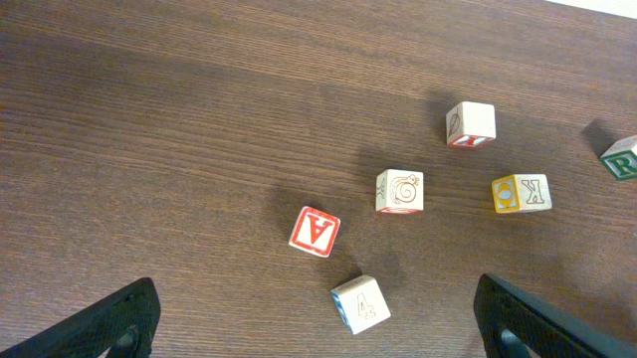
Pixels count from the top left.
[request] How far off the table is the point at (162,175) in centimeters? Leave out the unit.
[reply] 0.0
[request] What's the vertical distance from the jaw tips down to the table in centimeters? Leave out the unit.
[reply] 17.3
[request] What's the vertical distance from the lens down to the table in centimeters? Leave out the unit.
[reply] 27.3
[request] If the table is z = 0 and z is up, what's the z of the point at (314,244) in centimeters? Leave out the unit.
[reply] 3.1
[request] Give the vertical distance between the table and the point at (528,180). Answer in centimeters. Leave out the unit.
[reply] 3.3
